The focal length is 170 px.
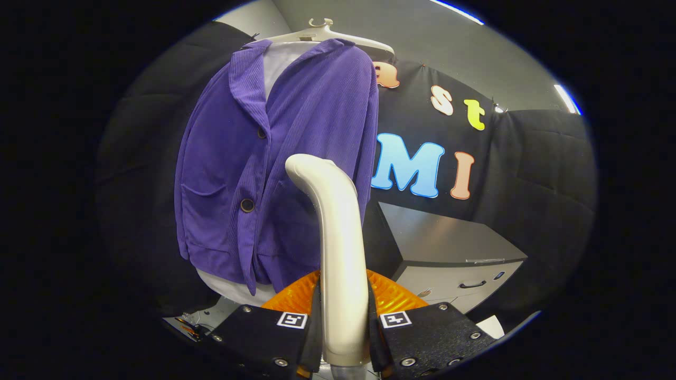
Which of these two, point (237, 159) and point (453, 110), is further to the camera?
point (453, 110)

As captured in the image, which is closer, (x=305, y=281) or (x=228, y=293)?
(x=305, y=281)

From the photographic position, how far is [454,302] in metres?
0.332

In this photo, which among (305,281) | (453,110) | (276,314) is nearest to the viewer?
(276,314)

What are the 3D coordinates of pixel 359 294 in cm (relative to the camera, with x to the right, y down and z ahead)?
(1.0, 7.0, 9.2)

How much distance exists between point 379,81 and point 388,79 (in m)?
0.059

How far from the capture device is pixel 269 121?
218 millimetres

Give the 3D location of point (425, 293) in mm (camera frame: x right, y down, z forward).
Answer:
(184, 251, 300)

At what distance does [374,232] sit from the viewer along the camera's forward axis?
457 mm

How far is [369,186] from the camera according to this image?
0.989ft

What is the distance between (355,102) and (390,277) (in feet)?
1.165

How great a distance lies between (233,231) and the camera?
0.769 feet

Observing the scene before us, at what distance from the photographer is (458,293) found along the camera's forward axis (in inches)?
12.09

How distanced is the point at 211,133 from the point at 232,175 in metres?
0.096

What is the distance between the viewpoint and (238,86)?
0.179 m

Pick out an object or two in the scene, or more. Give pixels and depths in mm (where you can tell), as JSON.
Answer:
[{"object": "grey cabinet", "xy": [454, 253], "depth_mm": 293}, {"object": "white undershirt", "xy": [282, 55]}, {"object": "white hanger", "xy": [327, 34]}, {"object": "purple corduroy jacket", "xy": [274, 158], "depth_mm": 228}, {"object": "garment steamer", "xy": [338, 237], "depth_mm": 116}]

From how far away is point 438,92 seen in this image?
737 millimetres

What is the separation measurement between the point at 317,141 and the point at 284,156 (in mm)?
54
